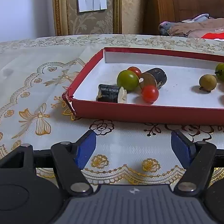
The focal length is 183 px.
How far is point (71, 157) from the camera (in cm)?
8.1
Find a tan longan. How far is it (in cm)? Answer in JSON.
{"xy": [208, 81], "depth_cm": 29.1}
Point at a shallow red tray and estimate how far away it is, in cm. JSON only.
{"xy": [174, 115], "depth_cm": 21.9}
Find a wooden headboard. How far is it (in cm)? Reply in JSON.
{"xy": [186, 1], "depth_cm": 135.0}
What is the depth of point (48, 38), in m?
0.592
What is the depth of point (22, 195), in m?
0.048
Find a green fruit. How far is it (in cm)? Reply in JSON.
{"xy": [127, 78], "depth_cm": 28.3}
